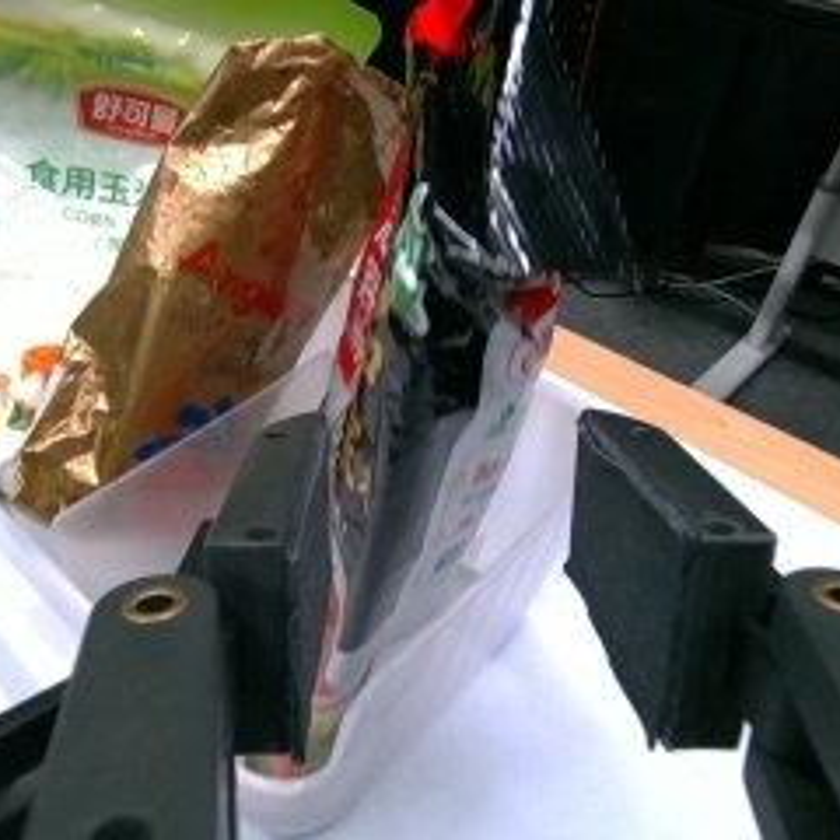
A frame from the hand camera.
If a waterline drawn on the image rose steadily from its bottom edge, which of the green packet seen at (40, 89) or the gold packet seen at (194, 323) would it reach last?
A: the gold packet
B: the green packet
B
Sweeping the green packet seen at (40, 89) closer to the gold packet seen at (194, 323): fingers go on which side of the green packet seen at (40, 89), left or right, in the camera view?
A: left
B: right
A
Suppose the gold packet seen at (194, 323) gets carried past the green packet seen at (40, 89) to its far side. Would it go right or left across the image?
A: right
B: left
B
